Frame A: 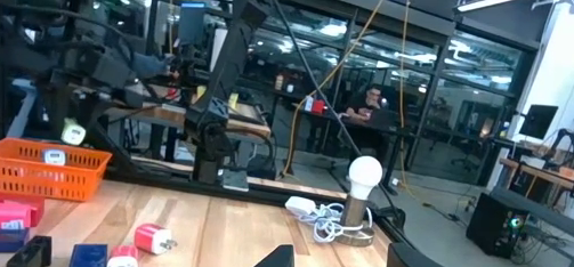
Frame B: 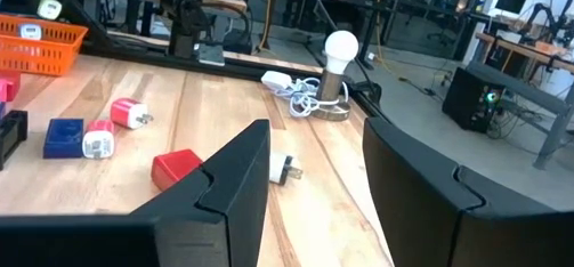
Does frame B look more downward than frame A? yes
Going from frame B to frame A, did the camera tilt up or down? up
